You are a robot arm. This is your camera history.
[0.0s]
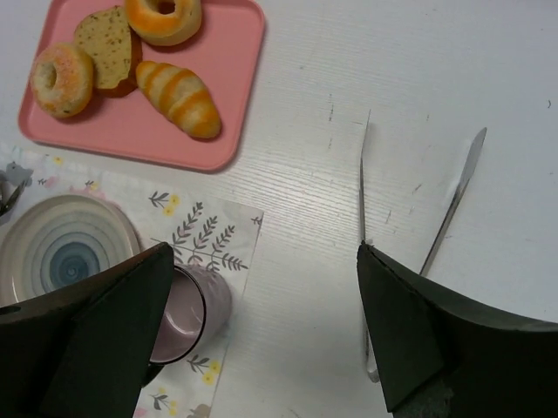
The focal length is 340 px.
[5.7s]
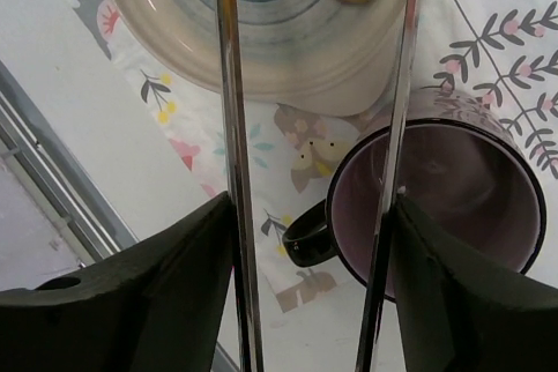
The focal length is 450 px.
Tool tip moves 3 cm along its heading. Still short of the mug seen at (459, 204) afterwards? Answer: Yes.
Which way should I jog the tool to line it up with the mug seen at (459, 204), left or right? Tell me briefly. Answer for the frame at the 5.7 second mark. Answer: From what I can see, right.
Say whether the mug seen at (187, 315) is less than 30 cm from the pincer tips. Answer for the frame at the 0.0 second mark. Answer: Yes.
